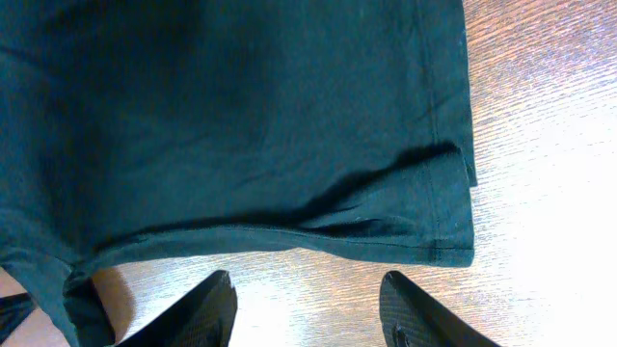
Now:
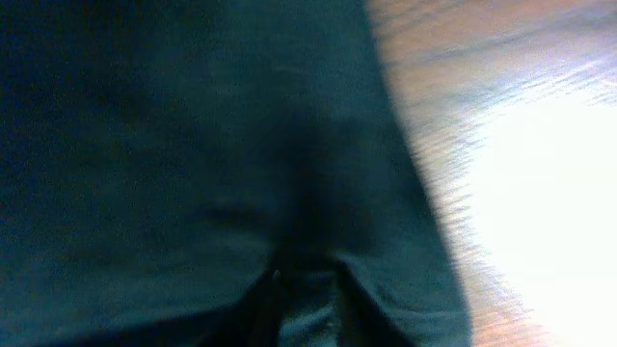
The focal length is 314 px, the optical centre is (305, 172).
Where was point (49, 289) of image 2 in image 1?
[285, 65]
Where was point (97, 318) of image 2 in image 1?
[303, 85]
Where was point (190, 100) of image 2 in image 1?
out of view
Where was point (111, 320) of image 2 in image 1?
[311, 86]
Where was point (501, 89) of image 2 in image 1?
out of view
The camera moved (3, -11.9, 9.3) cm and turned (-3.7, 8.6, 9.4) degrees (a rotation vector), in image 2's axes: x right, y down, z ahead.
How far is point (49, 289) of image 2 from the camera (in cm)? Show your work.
In image 1: (285, 65)
Lens distortion: small
Corrected for the turn = (285, 65) rotated by (3.7, -8.6, -9.4) degrees = (216, 48)
Shift in y = 48 - 289 = -241 px
Pixels from centre = 48 - 172 = -124 px
Depth = (focal length * move down - pixels from centre * move ahead) / shift = (314 * (-11.9) - (-124) * 9.3) / (-241) = (-3736.6 - (-1153.2)) / (-241) = -2583.4 / (-241) = 10.7 cm
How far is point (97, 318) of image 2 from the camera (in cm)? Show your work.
In image 1: (303, 85)
Lens distortion: small
Corrected for the turn = (303, 85) rotated by (3.7, -8.6, -9.4) degrees = (239, 67)
Shift in y = 67 - 318 = -251 px
Pixels from centre = 67 - 172 = -105 px
Depth = (focal length * move down - pixels from centre * move ahead) / shift = (314 * (-11.9) - (-105) * 9.3) / (-251) = (-3736.6 - (-976.5)) / (-251) = -2760.1 / (-251) = 11.0 cm
